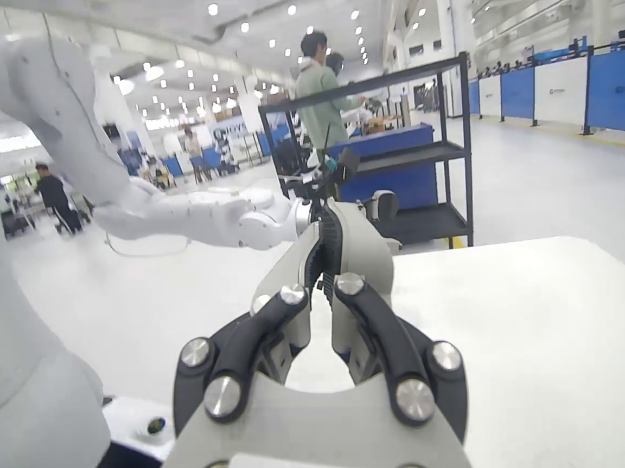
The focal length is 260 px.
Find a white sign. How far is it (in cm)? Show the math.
Pixel: (561, 82)
Edge pixels: (560, 61), (560, 122)
Size in pixels = 122 - 61 = 61 px
Real size ~ 84.8 cm
Distance from the camera = focal length * real size / size in pixels = 260 * 84.8 / 61 = 361.4 cm
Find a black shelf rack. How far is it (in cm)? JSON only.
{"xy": [439, 221], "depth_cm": 129.8}
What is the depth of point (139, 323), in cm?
173.7
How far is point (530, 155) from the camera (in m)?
3.229
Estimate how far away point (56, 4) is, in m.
3.136
